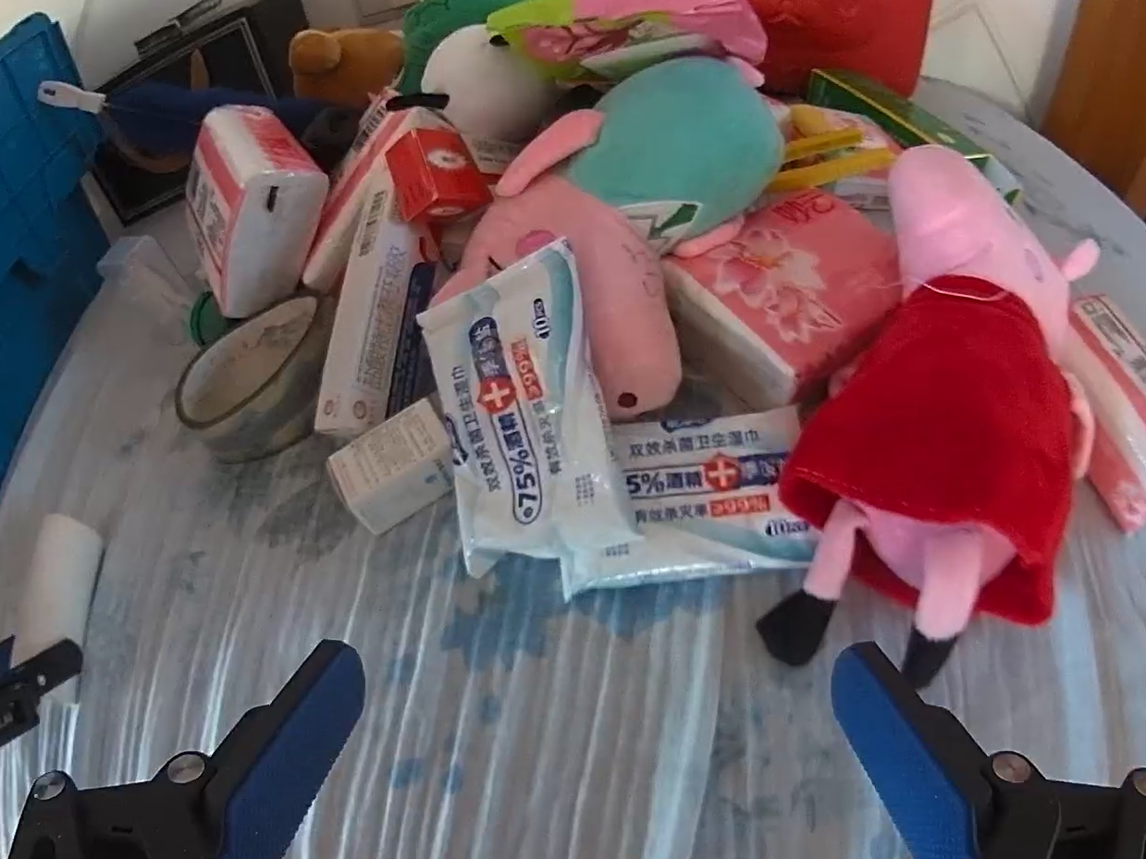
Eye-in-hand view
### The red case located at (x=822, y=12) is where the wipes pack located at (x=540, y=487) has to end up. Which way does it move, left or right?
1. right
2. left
1

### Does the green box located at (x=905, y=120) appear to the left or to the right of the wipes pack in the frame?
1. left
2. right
2

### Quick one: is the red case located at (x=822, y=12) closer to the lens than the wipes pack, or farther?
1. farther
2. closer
1

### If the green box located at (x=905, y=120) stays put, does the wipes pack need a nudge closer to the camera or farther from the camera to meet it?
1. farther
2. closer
1

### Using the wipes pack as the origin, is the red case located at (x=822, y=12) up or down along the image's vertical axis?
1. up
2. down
1

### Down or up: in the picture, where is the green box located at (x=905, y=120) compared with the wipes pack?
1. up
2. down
1

